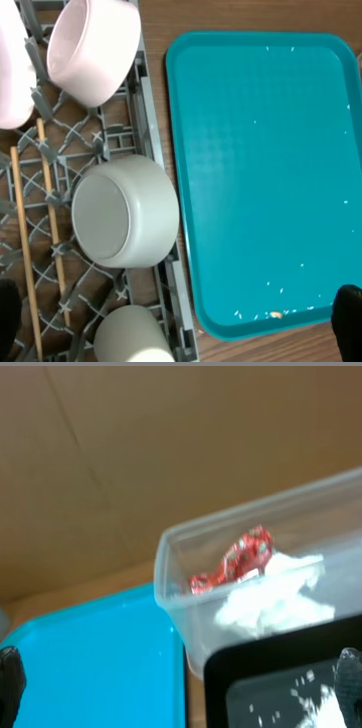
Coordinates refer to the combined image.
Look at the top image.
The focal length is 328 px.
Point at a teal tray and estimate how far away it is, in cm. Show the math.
Pixel: (267, 172)
Endpoints: (258, 33), (300, 327)
Size in pixels = sqrt((300 - 258)**2 + (327 - 33)**2) = 297 px
Actual size ~ 41.3 cm
Depth = focal length * actual size / size in pixels = 328 * 41.3 / 297 = 45.6 cm
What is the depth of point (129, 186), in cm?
29.2
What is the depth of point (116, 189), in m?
0.295
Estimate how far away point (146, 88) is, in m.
0.332
